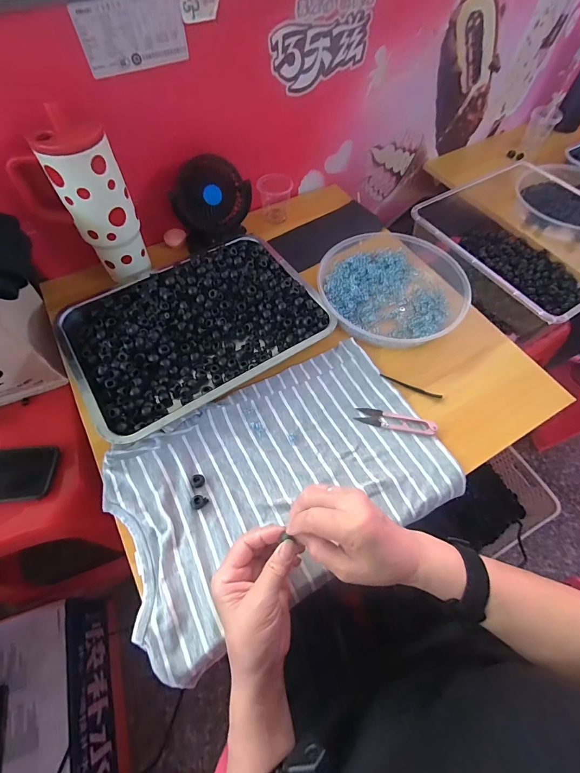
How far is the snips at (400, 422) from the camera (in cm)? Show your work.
Edge pixels: (357, 413), (436, 431)
Real size: about 10.5 cm
Size in pixels = sqrt((436 - 357)^2 + (431 - 413)^2) = 81 px
Focal length: about 350 px
Distance from the camera = focal length * real size / size in pixels = 350 * 10.5 / 81 = 45.4 cm
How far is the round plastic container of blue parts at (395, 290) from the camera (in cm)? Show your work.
Edge pixels: (318, 289), (471, 289)
Real size: about 24.2 cm
Size in pixels = 471 - 318 = 153 px
Distance from the camera = focal length * real size / size in pixels = 350 * 24.2 / 153 = 55.4 cm
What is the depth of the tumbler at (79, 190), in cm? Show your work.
Edge pixels: (12, 157), (146, 273)
Real size: about 25.2 cm
Size in pixels = sqrt((146 - 12)^2 + (273 - 157)^2) = 177 px
Distance from the camera = focal length * real size / size in pixels = 350 * 25.2 / 177 = 49.8 cm
